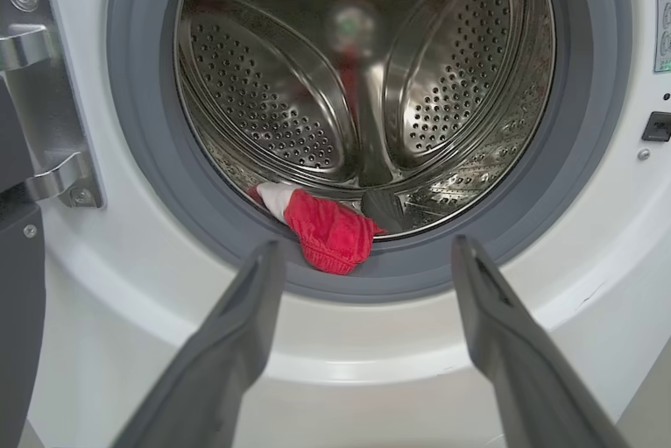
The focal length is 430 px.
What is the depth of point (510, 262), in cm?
34.8
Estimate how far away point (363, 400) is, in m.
0.380
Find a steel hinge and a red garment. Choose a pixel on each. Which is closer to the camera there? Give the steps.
Steel hinge: pixel (39, 98), depth ≈ 22.2 cm
Red garment: pixel (329, 233), depth ≈ 35.5 cm
Depths: 22.2 < 35.5
Closer to the camera: steel hinge
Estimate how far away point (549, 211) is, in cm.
32.2
